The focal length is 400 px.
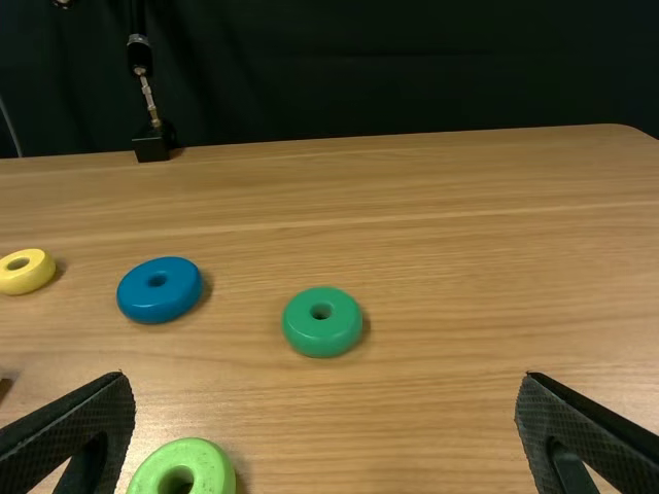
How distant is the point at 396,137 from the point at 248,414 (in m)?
0.47

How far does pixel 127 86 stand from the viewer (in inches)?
25.77

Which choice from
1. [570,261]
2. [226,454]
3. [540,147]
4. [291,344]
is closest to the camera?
[226,454]

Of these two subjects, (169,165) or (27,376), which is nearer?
(27,376)

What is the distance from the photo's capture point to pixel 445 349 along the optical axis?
27.8cm

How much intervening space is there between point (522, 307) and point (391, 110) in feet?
1.55

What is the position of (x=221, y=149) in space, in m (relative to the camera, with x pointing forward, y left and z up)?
(0.588, 0.149, 0.146)

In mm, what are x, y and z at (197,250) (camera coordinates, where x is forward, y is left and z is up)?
(389, 122, -2)

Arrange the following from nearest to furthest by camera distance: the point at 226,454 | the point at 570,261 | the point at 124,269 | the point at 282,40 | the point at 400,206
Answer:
the point at 226,454
the point at 570,261
the point at 124,269
the point at 400,206
the point at 282,40

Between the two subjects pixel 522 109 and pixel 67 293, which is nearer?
pixel 67 293

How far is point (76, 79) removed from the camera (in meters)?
0.65

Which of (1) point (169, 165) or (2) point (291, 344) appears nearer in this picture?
(2) point (291, 344)

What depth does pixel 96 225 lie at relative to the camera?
438 millimetres

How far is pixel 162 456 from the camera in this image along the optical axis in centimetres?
20.7

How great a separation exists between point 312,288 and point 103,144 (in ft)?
1.97

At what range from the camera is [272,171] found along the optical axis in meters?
0.52

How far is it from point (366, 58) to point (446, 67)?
0.429ft

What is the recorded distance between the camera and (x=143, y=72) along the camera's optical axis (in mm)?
547

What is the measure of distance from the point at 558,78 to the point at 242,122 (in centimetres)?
53.2

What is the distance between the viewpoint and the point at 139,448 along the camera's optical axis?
232 millimetres

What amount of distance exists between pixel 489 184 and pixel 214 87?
477 mm

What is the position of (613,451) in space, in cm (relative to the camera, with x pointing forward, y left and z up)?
(6.3, -4.6, -3.2)

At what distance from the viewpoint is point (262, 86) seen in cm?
67.3
